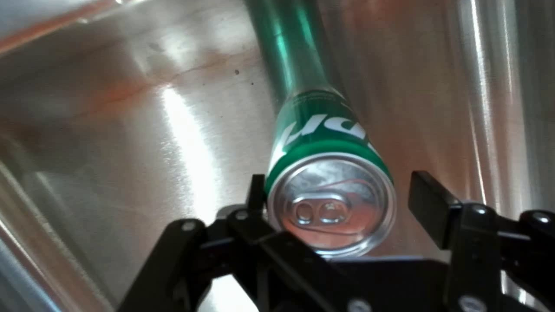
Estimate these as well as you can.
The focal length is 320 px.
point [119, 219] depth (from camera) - 0.264 meters
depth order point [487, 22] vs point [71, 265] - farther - Point [71, 265]
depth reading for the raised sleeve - No raised sleeve in view
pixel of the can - [322, 125]
